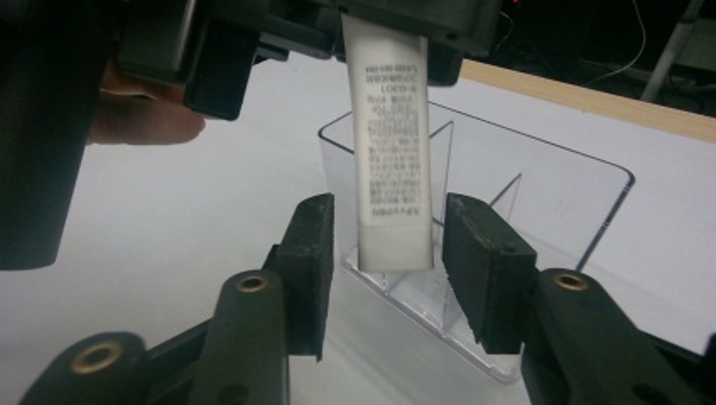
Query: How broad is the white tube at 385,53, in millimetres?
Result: 16 mm
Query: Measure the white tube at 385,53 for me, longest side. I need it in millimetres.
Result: 52 mm
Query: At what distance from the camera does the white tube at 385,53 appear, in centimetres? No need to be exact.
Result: 8 cm
